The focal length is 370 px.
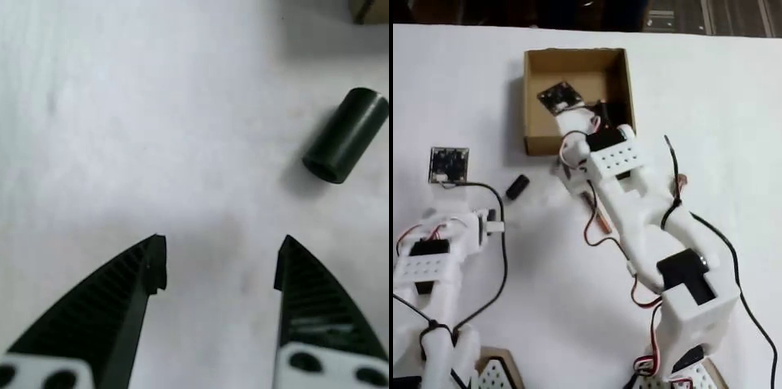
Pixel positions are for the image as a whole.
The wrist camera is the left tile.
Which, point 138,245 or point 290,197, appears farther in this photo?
point 290,197

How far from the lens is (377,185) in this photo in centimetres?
15.1

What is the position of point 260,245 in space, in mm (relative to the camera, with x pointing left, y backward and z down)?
(-27, -149, 20)

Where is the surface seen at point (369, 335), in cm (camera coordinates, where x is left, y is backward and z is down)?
(-3.9, -8.4, 3.2)

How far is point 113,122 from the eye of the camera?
0.162 metres

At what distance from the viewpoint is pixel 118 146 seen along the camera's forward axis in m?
0.160

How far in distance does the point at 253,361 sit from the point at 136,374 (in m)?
0.045

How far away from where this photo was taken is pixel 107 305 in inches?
3.77

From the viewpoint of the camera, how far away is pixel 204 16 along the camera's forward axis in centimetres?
17.1

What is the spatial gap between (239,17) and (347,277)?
0.123m

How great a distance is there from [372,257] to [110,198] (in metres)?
0.108

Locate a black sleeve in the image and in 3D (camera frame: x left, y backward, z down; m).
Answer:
(346, 135), at (-0.056, -0.138, -0.022)

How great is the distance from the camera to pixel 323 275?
10.8 centimetres

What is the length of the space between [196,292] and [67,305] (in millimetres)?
63

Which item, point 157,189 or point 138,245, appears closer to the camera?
point 138,245

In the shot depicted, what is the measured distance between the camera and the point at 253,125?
159mm

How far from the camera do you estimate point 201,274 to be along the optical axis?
148 millimetres

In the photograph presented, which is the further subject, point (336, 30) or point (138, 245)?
point (336, 30)
